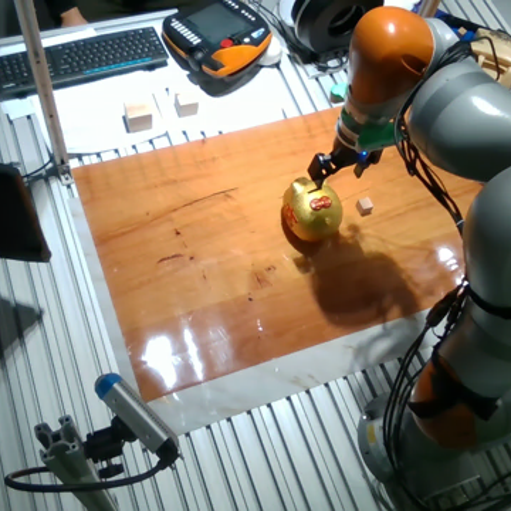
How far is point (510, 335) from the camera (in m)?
0.829
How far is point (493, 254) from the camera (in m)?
0.726
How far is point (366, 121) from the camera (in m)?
1.104
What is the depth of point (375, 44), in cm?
95.7
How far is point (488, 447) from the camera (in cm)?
96.5
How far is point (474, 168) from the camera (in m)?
0.844
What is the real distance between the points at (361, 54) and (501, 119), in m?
0.268
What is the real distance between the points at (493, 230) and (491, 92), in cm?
21.6
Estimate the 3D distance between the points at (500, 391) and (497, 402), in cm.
2.4
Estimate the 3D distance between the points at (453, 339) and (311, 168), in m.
0.486
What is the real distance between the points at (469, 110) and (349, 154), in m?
0.390
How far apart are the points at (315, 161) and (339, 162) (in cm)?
4.7
